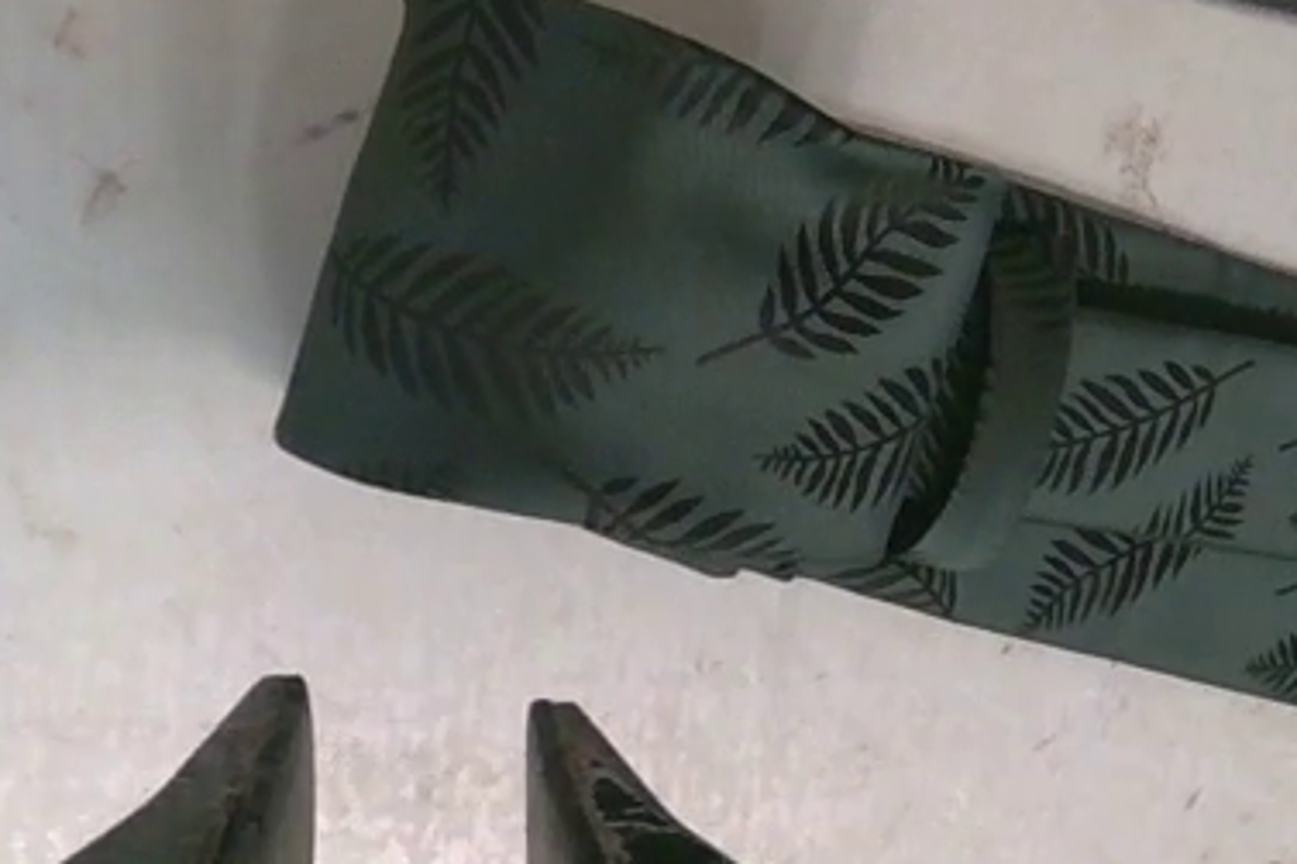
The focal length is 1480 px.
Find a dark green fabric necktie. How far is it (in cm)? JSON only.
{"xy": [706, 328], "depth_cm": 16.2}
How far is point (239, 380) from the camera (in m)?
0.20
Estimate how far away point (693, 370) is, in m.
0.16
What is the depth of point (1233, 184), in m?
0.23
